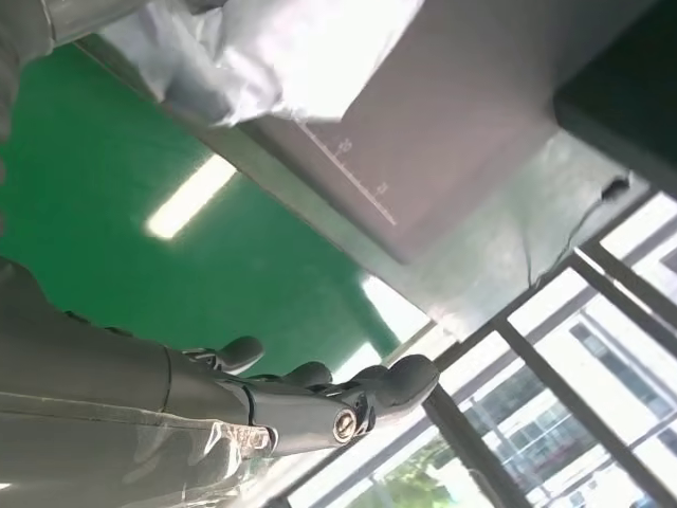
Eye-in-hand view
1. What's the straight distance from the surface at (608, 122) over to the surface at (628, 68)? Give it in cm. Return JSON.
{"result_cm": 3.4}
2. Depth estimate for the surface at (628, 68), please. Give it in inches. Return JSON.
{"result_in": 10.8}
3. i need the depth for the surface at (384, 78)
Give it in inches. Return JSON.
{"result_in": 8.6}
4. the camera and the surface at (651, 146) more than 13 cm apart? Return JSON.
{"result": true}
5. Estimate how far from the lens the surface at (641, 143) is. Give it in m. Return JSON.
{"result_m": 0.259}
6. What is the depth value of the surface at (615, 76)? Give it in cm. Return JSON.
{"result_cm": 27.6}
